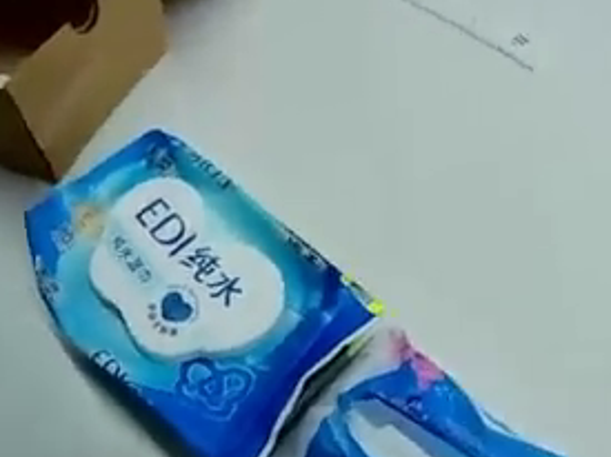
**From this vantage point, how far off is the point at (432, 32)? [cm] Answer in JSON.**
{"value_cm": 39.2}

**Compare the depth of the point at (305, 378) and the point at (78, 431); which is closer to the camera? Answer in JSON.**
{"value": "point at (305, 378)"}

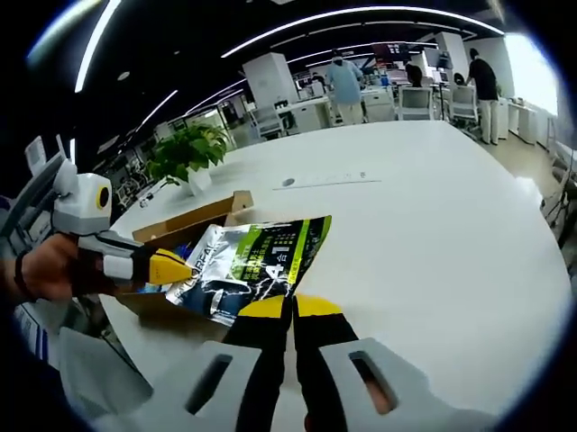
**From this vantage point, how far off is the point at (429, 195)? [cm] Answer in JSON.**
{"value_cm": 31.7}

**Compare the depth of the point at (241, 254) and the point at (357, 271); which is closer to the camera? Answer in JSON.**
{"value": "point at (241, 254)"}

